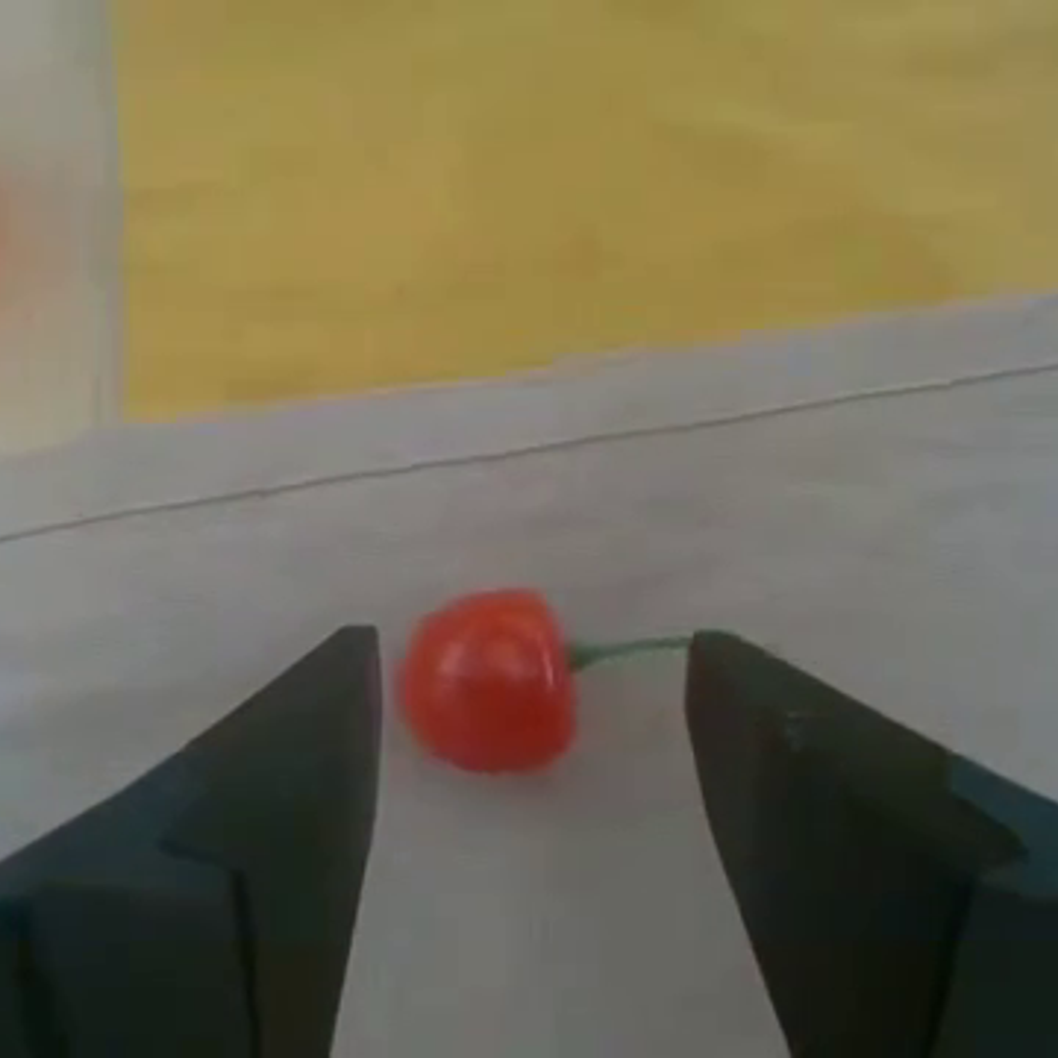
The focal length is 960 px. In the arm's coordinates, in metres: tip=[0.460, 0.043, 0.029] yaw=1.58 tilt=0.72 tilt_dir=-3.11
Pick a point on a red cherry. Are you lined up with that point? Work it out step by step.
Red cherry: pixel (489, 686)
Where the gripper would land, going straight down: (535, 717)
Gap right in the image ≈ -0.006 m
Gap up in the image ≈ 0.003 m
Image right, in the arm's axes = (cos(yaw), sin(yaw)) = (cos(1.58), sin(1.58)) = (-0.009, 1.000)
Image up, in the arm's axes = (-sin(yaw), cos(yaw)) = (-1.000, -0.009)
Move = gap right × image right + gap up × image up = -0.006 × (-0.009, 1.000) + 0.003 × (-1.000, -0.009) = (-0.003, -0.006) m
New position = tip + move = (0.460, 0.043) + (-0.003, -0.006) = (0.457, 0.037) m
Length of the move = √((-0.003)² + (-0.006)²) = 0.007 m
Lined up (within 0.02 m)? 0.007 < 0.02, so yes
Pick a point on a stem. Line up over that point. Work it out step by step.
Stem: pixel (606, 648)
Where the gripper would land, going straight down: (535, 717)
Gap right in the image ≈ 0.013 m
Gap up in the image ≈ 0.013 m
Image right, in the arm's axes = (cos(yaw), sin(yaw)) = (cos(1.58), sin(1.58)) = (-0.009, 1.000)
Image up, in the arm's axes = (-sin(yaw), cos(yaw)) = (-1.000, -0.009)
Move = gap right × image right + gap up × image up = 0.013 × (-0.009, 1.000) + 0.013 × (-1.000, -0.009) = (-0.013, 0.013) m
New position = tip + move = (0.460, 0.043) + (-0.013, 0.013) = (0.447, 0.056) m
Length of the move = √((-0.013)² + 0.013²) = 0.018 m
Lined up already (within 0.02 m)? 0.018 < 0.02, so yes
